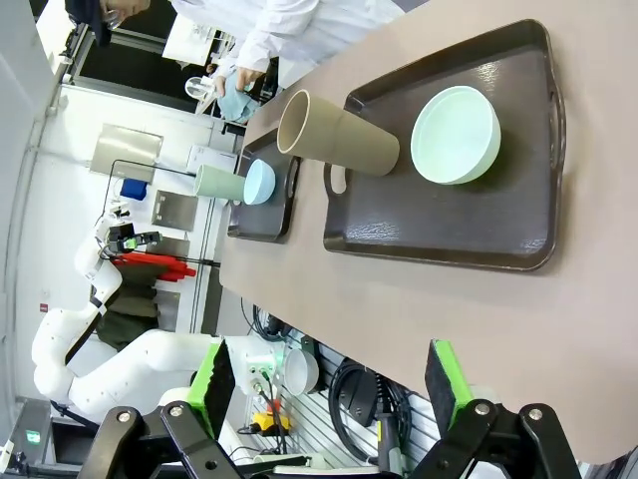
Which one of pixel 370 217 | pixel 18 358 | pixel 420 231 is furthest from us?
pixel 18 358

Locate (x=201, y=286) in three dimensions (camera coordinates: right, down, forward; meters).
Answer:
(-1.533, 0.515, 4.466)

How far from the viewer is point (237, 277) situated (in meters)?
1.03

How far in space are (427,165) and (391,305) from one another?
197 millimetres

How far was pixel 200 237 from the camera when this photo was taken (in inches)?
173.15

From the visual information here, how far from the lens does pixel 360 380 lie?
2.306 feet

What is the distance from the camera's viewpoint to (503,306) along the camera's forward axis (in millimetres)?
338

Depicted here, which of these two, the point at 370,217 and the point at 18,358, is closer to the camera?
the point at 370,217

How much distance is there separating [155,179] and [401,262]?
13.682 feet

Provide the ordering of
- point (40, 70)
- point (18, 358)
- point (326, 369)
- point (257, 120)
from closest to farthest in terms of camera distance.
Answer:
point (326, 369) → point (257, 120) → point (40, 70) → point (18, 358)

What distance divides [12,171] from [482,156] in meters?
4.06

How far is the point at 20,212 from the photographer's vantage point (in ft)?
10.19

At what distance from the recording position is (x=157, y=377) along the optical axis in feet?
2.83

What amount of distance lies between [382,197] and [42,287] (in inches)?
179.37

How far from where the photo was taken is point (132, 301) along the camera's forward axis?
3893 millimetres

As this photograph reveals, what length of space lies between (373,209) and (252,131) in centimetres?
74.4

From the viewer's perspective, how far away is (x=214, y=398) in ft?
0.38

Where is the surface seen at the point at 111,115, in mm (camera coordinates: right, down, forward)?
(-2450, -1533, 3537)

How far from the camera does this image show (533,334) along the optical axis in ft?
0.99

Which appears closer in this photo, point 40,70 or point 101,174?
point 40,70

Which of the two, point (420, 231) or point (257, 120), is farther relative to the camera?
point (257, 120)

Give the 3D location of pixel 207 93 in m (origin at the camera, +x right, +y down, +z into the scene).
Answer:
(-0.972, -1.316, 2.815)

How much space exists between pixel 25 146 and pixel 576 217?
170.40 inches
